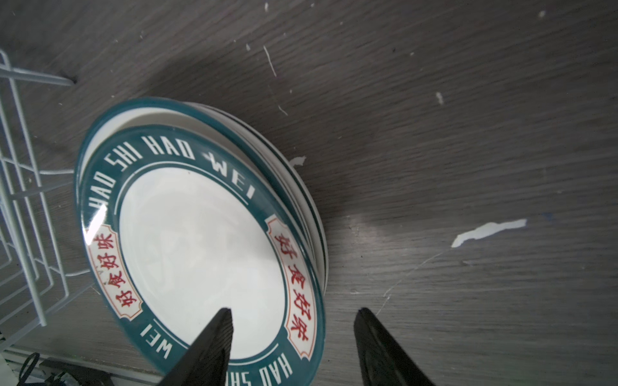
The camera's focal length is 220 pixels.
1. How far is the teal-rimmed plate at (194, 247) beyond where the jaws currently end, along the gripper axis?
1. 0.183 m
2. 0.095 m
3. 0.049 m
3
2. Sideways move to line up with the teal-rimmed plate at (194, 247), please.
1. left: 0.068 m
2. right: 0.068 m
1
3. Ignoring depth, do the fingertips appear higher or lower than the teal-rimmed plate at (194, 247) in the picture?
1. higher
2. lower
2
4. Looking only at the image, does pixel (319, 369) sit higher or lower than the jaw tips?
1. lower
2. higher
1
